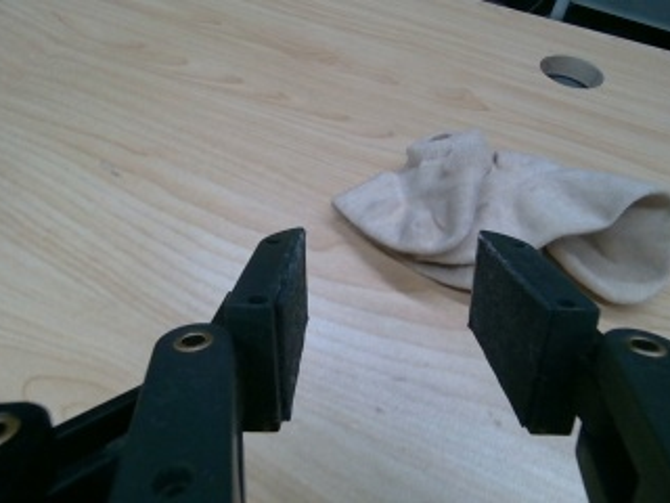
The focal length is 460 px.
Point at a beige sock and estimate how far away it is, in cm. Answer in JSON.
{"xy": [465, 189], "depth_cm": 20.6}
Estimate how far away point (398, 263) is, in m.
0.229
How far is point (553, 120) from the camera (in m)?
0.315
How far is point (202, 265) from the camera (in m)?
0.221
